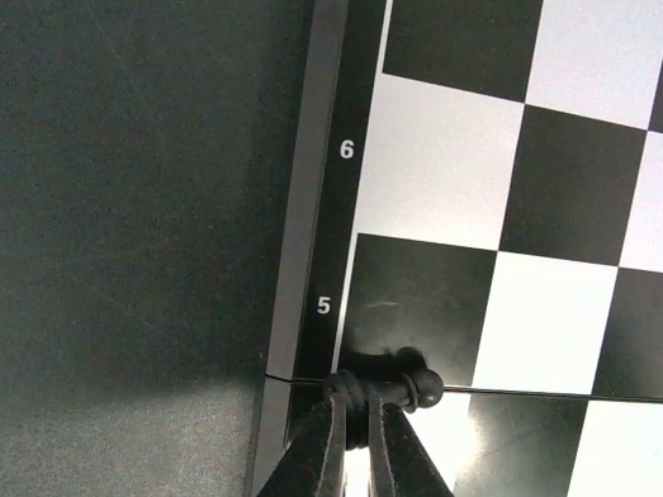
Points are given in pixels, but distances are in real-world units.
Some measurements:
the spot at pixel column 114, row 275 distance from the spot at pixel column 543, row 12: 11 centimeters
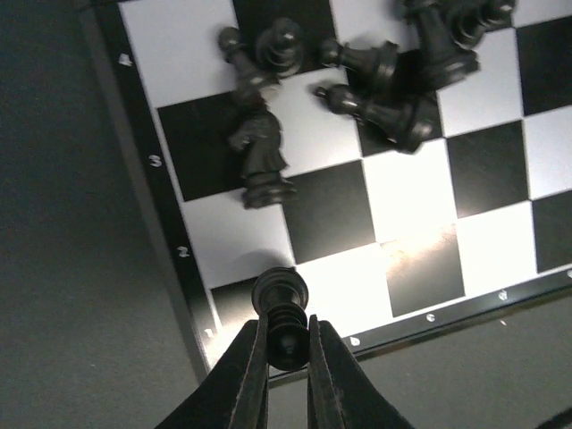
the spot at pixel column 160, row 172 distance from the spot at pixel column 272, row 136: 4 centimeters
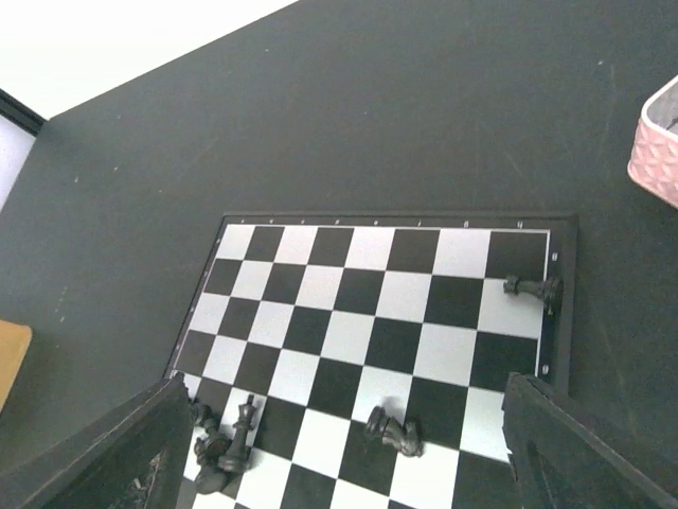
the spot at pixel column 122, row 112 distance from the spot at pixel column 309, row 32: 32 centimeters
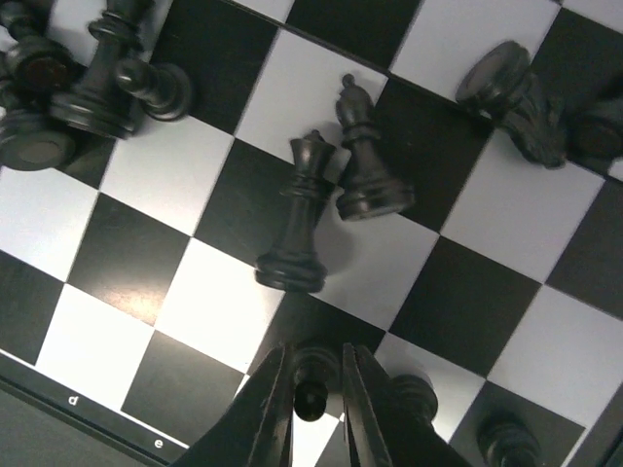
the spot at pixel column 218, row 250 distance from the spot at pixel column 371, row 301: 5 centimeters
